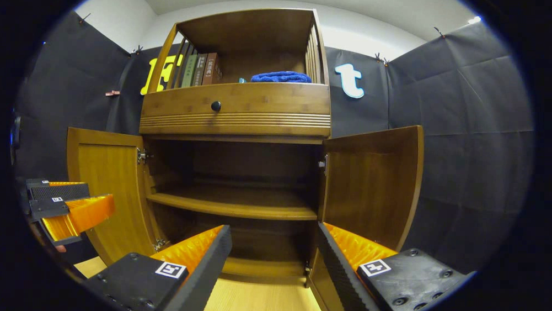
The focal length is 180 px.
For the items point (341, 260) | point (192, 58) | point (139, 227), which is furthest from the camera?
point (192, 58)

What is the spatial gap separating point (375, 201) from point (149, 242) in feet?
2.226

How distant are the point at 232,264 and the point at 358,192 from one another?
584 mm

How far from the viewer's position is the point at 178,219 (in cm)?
65.3

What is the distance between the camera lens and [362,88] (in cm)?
110.0

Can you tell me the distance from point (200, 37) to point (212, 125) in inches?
23.45

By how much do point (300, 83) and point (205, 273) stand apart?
471 millimetres

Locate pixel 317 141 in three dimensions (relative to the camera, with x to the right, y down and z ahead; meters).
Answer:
(0.108, -0.041, 0.445)

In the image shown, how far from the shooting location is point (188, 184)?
73.9 centimetres

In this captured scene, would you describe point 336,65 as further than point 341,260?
Yes

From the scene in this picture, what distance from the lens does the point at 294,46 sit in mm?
750

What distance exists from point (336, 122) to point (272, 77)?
673mm

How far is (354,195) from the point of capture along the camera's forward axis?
29.3 cm

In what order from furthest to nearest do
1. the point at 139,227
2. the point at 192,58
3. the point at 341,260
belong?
1. the point at 192,58
2. the point at 139,227
3. the point at 341,260

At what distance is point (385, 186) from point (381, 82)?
4.430 ft

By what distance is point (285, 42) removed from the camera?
2.340 feet

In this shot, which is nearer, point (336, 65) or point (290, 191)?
point (290, 191)

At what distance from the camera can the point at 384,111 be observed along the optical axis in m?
1.111

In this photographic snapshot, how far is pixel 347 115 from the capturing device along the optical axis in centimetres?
107.5

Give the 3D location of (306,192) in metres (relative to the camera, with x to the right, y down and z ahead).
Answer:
(0.136, 0.185, 0.755)

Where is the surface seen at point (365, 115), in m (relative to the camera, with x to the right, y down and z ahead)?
(0.625, -0.310, 1.093)

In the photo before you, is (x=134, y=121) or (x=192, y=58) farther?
(x=134, y=121)

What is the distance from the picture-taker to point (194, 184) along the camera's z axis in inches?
29.37
